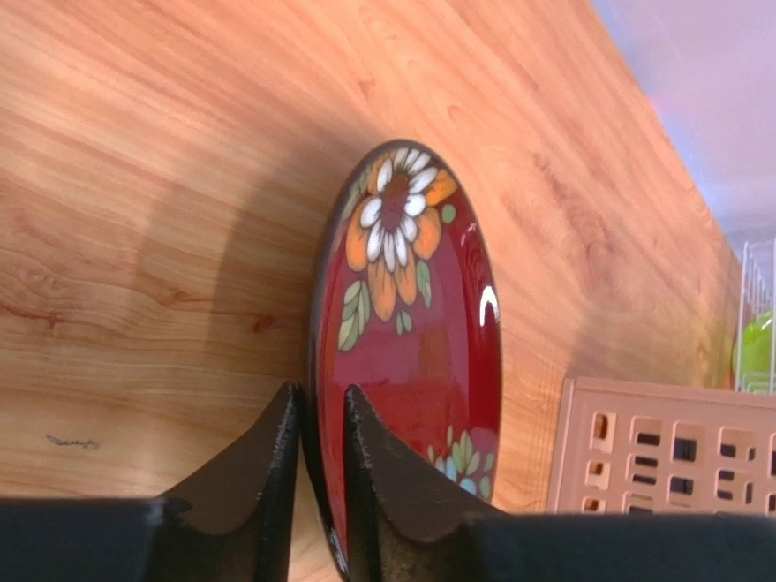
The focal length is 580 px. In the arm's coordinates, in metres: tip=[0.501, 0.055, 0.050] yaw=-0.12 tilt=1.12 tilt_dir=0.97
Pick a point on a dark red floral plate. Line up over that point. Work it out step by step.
Dark red floral plate: at (404, 336)
Spot straight below the gripper: (238, 389)
Error right in the picture: about 0.064 m
Error up in the picture: about 0.018 m
Picture right, in the arm's axes = (cos(yaw), sin(yaw)) = (cos(-0.12), sin(-0.12)) = (0.993, -0.120)
Picture up, in the arm's axes = (-sin(yaw), cos(yaw)) = (0.120, 0.993)
Move = error right * picture right + error up * picture up = 0.064 * (0.993, -0.120) + 0.018 * (0.120, 0.993) = (0.066, 0.010) m
Goal = tip + move = (0.501, 0.055) + (0.066, 0.010) = (0.567, 0.065) m
Distance to move = sqrt(0.066^2 + 0.010^2) = 0.067 m
Lined up to begin with (within 0.02 m)? 0.067 >= 0.02, so no
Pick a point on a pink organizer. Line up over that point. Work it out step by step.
Pink organizer: at (666, 449)
Spot straight below the gripper: (238, 389)
Error right in the picture: about 0.236 m
Error up in the picture: about -0.037 m
Picture right, in the arm's axes = (cos(yaw), sin(yaw)) = (cos(-0.12), sin(-0.12)) = (0.993, -0.120)
Picture up, in the arm's axes = (-sin(yaw), cos(yaw)) = (0.120, 0.993)
Move = error right * picture right + error up * picture up = 0.236 * (0.993, -0.120) + (-0.037) * (0.120, 0.993) = (0.230, -0.065) m
Goal = tip + move = (0.501, 0.055) + (0.230, -0.065) = (0.731, -0.010) m
Distance to move = sqrt(0.230^2 + (-0.065)^2) = 0.239 m
Lined up to begin with (within 0.02 m)? 0.239 >= 0.02, so no
